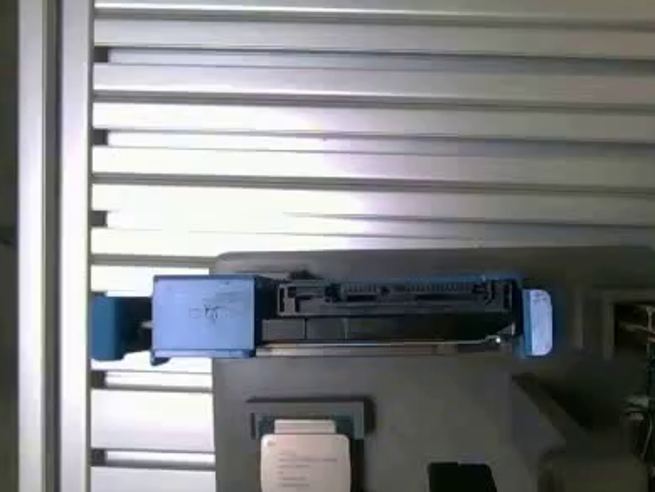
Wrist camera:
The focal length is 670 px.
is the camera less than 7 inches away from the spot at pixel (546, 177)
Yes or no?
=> no
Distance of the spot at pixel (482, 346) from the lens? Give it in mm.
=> 170
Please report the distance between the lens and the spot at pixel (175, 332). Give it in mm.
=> 171
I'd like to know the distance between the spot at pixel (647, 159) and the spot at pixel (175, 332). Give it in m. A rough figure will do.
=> 0.25
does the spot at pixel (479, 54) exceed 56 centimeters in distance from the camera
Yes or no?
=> no
